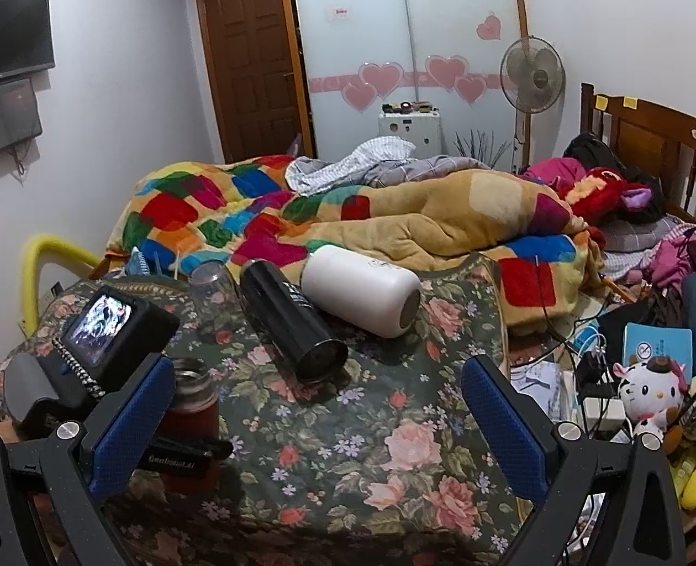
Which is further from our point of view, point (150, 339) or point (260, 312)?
point (260, 312)

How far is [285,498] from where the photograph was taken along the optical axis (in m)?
0.257

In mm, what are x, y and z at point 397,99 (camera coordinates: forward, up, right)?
(1934, 1155, 341)

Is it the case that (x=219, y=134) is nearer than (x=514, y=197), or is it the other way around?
(x=514, y=197)

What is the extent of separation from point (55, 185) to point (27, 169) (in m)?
0.192

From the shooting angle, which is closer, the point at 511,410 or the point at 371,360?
the point at 511,410

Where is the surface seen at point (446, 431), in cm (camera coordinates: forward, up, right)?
(30.3, -14.5, 9.9)

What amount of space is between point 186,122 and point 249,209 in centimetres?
192.1

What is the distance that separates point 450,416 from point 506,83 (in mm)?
1703

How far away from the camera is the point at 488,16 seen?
1.539 metres

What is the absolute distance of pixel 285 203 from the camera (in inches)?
38.09

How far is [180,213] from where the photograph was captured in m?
0.857

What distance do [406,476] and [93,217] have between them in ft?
6.012

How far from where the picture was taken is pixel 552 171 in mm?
1132

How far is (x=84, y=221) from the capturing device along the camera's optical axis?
52.13 inches

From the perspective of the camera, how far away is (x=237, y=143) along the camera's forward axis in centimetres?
273.9

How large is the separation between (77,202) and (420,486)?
1803 millimetres

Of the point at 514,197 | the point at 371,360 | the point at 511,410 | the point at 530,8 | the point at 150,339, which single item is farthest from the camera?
the point at 530,8

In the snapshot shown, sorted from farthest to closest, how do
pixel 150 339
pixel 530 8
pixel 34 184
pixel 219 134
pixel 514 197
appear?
pixel 219 134, pixel 530 8, pixel 34 184, pixel 514 197, pixel 150 339

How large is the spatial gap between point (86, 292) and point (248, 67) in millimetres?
2441

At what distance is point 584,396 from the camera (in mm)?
444

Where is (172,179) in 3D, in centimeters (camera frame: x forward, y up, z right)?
(95.4, 32.7, -55.9)

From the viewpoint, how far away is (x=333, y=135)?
6.914 feet
